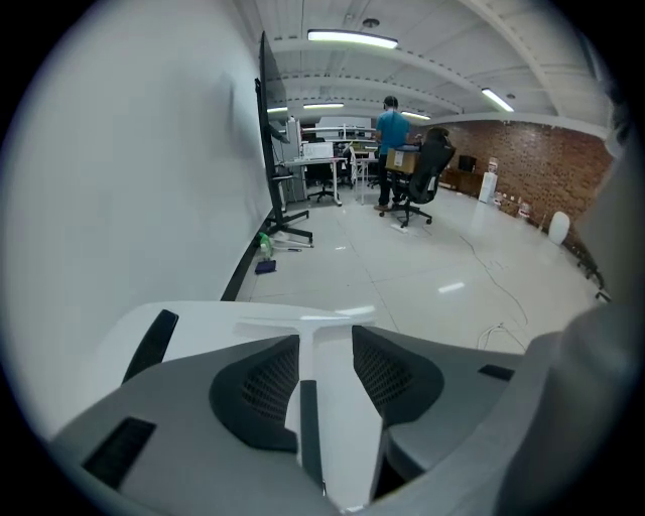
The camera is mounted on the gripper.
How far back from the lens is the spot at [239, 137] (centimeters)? 106.8 centimeters or so.
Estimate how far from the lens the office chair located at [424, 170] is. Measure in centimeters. Somewhere near 131.3 centimeters.
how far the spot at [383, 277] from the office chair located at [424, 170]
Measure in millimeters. Estimated: 1284 millimeters.
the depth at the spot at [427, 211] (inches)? Close to 84.5 inches.
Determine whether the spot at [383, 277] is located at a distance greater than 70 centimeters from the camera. Yep
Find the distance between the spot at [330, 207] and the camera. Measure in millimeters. Roughly 2464 millimeters.
